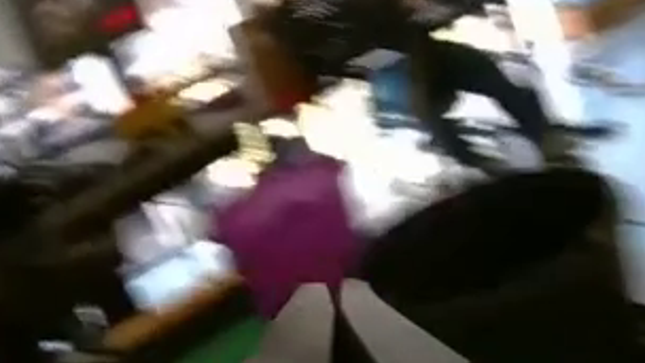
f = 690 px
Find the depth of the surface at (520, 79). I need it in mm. That's 3006 millimetres.
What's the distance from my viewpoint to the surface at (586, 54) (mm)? It's 4157 millimetres away.
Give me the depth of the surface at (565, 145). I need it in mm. About 3357 millimetres.
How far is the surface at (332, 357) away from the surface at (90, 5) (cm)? Roughly 139.9 centimetres.
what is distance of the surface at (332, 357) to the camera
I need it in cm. Approximately 8.0 centimetres.
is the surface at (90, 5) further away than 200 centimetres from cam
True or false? False.
